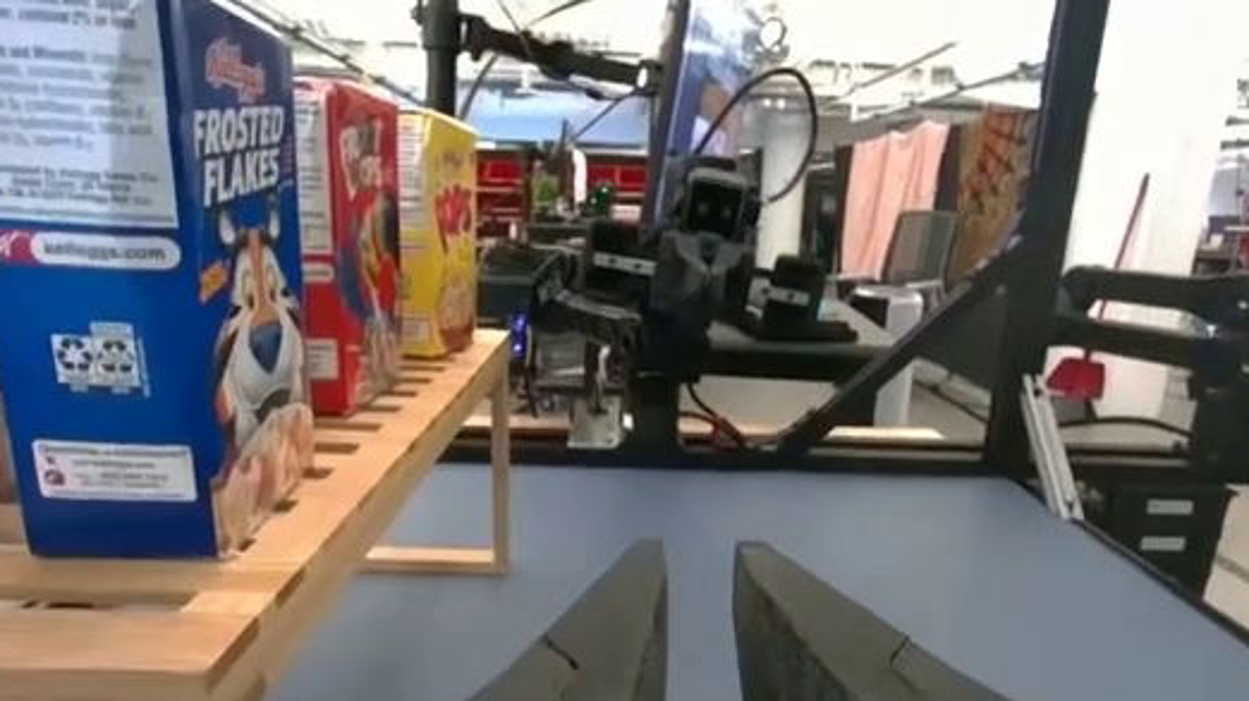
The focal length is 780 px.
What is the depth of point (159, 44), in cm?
14.2
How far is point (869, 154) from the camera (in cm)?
486.4
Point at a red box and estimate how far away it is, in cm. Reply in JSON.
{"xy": [345, 120], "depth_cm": 27.1}
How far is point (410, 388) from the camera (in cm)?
34.2
